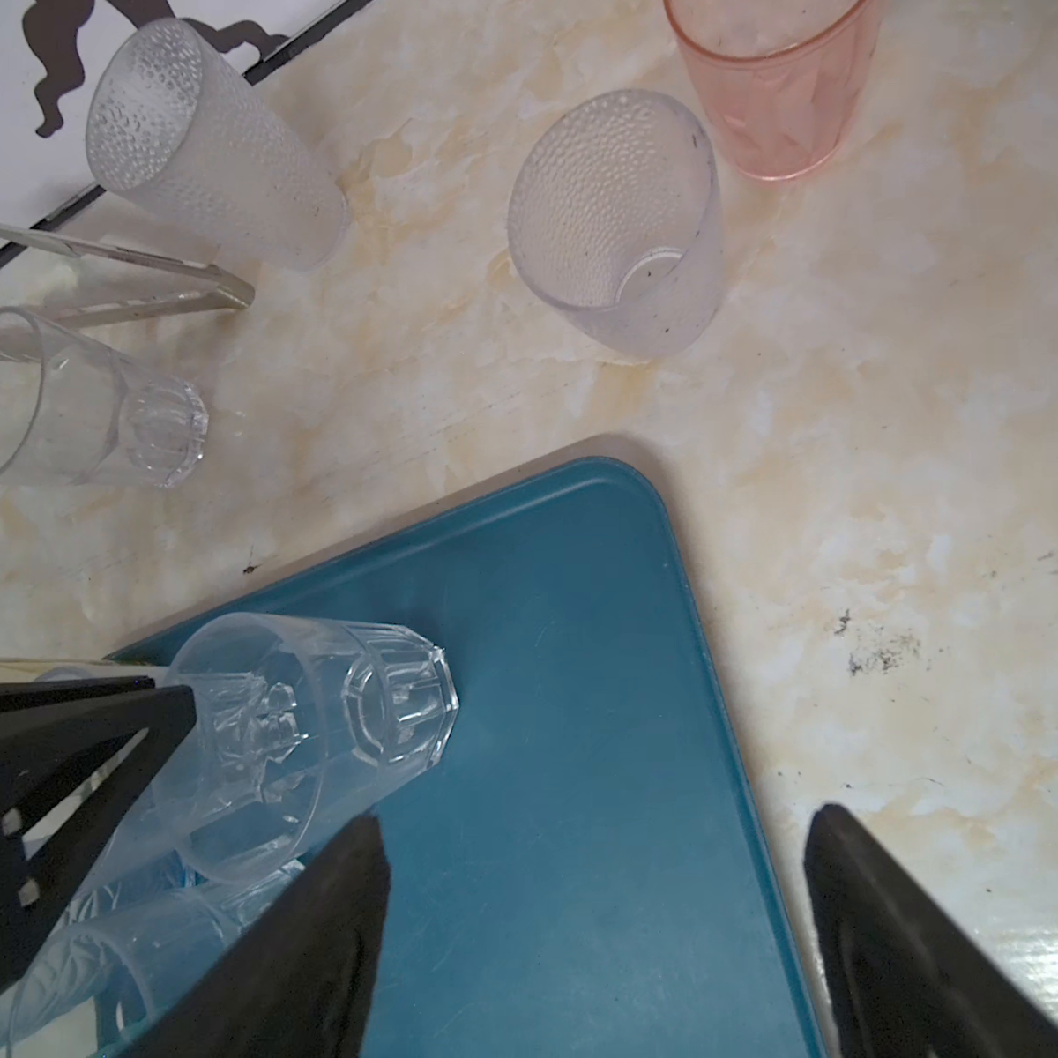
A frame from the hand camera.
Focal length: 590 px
> what depth is the frosted tumbler @ <192, 148> at
Tell me briefly.
Along the camera's viewing axis, the frosted tumbler @ <192, 148> is 254 mm out.
> Can you estimate how wide the frosted tumbler @ <192, 148> actually is? Tell me briefly.
The breadth of the frosted tumbler @ <192, 148> is about 70 mm.
> What is the true 3D distance from the frosted tumbler @ <192, 148> to the teal tray @ <586, 927>? Tell me briefly.
The 3D distance between the frosted tumbler @ <192, 148> and the teal tray @ <586, 927> comes to 352 mm.
